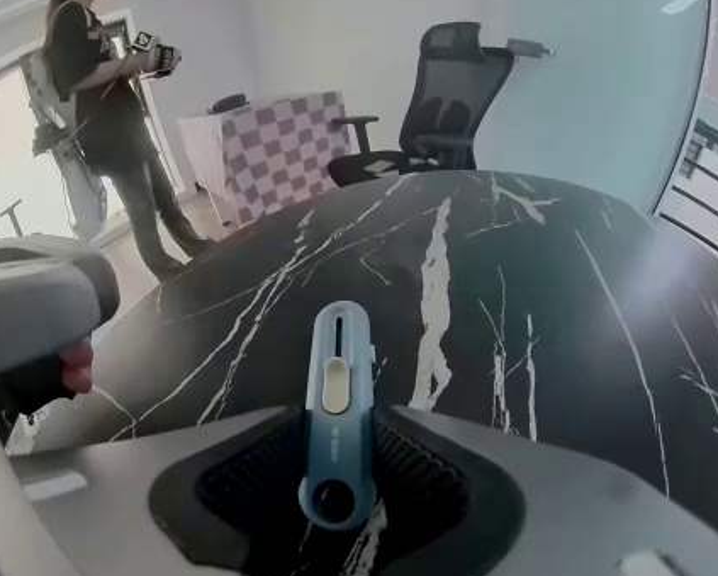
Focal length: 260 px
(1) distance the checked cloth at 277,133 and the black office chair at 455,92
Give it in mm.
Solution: Roughly 832mm in a straight line.
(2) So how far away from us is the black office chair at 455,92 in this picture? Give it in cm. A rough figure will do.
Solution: The camera is 96cm from the black office chair at 455,92.
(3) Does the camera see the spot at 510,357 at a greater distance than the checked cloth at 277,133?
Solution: nope
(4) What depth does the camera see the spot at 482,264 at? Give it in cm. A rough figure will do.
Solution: I'd estimate 19cm.
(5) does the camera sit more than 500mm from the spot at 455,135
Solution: yep
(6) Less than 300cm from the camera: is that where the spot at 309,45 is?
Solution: yep
